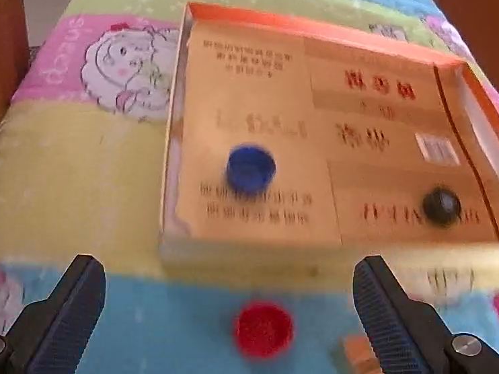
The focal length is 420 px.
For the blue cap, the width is 0.031 meters.
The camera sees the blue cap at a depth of 0.255 meters.
